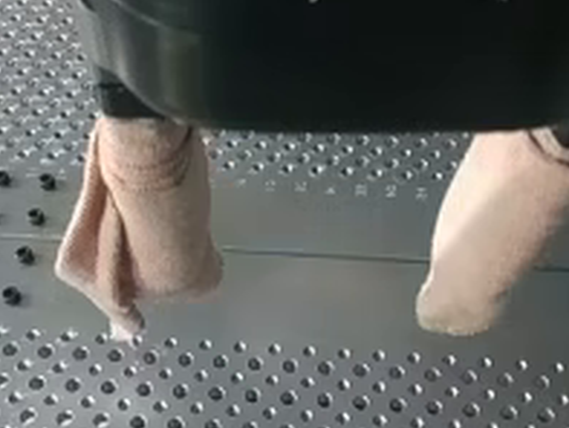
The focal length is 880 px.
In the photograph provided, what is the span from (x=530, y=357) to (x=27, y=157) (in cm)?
34.8

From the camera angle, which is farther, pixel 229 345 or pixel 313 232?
pixel 313 232

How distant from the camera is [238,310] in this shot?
0.52 metres

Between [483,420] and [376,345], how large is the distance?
72 mm

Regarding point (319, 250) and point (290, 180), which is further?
point (290, 180)

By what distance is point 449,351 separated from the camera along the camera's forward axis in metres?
0.50

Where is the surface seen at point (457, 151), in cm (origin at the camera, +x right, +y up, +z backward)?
(11.9, 4.3, -60.1)

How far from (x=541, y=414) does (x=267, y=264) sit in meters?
0.18

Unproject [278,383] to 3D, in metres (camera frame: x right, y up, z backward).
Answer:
(-0.003, -0.094, -0.489)

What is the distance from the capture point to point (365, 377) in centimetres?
49.2

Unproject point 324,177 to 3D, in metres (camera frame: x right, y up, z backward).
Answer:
(0.027, 0.024, -0.585)

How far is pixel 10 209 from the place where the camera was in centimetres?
56.3

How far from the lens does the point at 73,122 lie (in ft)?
2.02

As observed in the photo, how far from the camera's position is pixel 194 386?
0.49m

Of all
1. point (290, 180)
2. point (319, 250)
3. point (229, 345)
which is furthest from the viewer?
point (290, 180)

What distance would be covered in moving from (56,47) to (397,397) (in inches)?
14.66

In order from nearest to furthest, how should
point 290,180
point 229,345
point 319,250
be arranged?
point 229,345
point 319,250
point 290,180

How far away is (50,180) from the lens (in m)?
0.58

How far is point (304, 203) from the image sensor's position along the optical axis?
1.874ft

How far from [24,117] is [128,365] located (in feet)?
0.72

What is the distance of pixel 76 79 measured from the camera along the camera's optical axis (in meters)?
0.64
